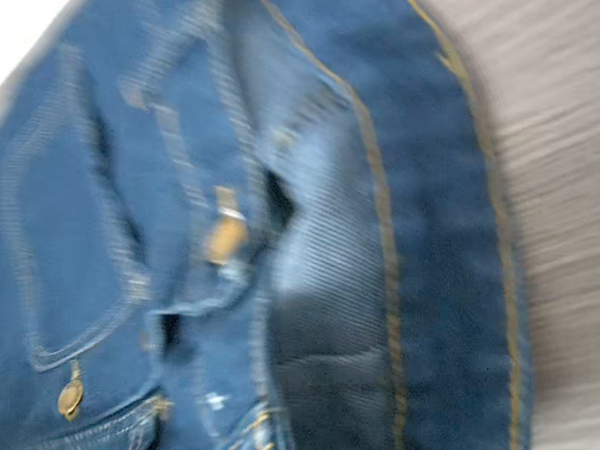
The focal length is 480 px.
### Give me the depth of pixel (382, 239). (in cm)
15.0 cm

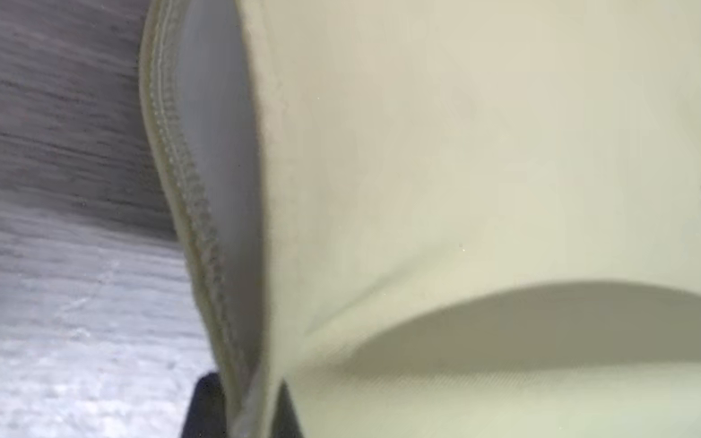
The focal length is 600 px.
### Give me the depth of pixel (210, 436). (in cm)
8.4 cm

